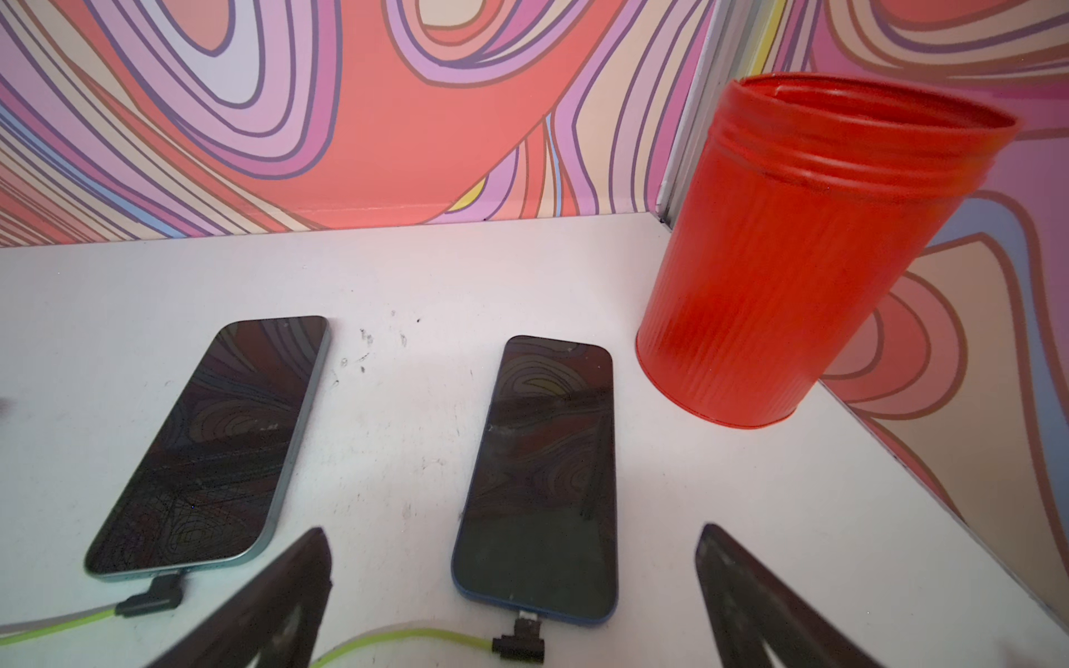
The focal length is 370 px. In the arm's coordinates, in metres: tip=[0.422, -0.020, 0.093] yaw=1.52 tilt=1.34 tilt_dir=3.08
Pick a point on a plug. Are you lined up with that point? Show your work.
Plug: pixel (519, 639)
Spot straight below the gripper: (505, 639)
Gap right in the image: about 0.005 m
Gap up in the image: about -0.001 m
Image right, in the arm's axes = (cos(yaw), sin(yaw)) = (cos(1.52), sin(1.52)) = (0.051, 0.999)
Image up, in the arm's axes = (-sin(yaw), cos(yaw)) = (-0.999, 0.051)
Move = gap right * image right + gap up * image up = 0.005 * (0.051, 0.999) + (-0.001) * (-0.999, 0.051) = (0.001, 0.005) m
New position = tip + move = (0.422, -0.020) + (0.001, 0.005) = (0.423, -0.015) m
Length of the move = sqrt(0.001^2 + 0.005^2) = 0.005 m
Lined up (within 0.02 m)? 0.005 < 0.02, so yes
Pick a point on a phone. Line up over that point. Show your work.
Phone: pixel (543, 463)
Spot straight below the gripper: (505, 639)
Gap right in the image: about 0.018 m
Gap up in the image: about 0.068 m
Image right, in the arm's axes = (cos(yaw), sin(yaw)) = (cos(1.52), sin(1.52)) = (0.051, 0.999)
Image up, in the arm's axes = (-sin(yaw), cos(yaw)) = (-0.999, 0.051)
Move = gap right * image right + gap up * image up = 0.018 * (0.051, 0.999) + 0.068 * (-0.999, 0.051) = (-0.067, 0.021) m
New position = tip + move = (0.422, -0.020) + (-0.067, 0.021) = (0.355, 0.001) m
Length of the move = sqrt((-0.067)^2 + 0.021^2) = 0.070 m
Lined up to begin with (within 0.02 m)? 0.070 >= 0.02, so no
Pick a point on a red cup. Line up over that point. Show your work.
Red cup: pixel (810, 260)
Spot straight below the gripper: (505, 639)
Gap right in the image: about 0.124 m
Gap up in the image: about 0.102 m
Image right, in the arm's axes = (cos(yaw), sin(yaw)) = (cos(1.52), sin(1.52)) = (0.051, 0.999)
Image up, in the arm's axes = (-sin(yaw), cos(yaw)) = (-0.999, 0.051)
Move = gap right * image right + gap up * image up = 0.124 * (0.051, 0.999) + 0.102 * (-0.999, 0.051) = (-0.096, 0.129) m
New position = tip + move = (0.422, -0.020) + (-0.096, 0.129) = (0.326, 0.109) m
Length of the move = sqrt((-0.096)^2 + 0.129^2) = 0.161 m
Lined up to begin with (within 0.02 m)? 0.161 >= 0.02, so no
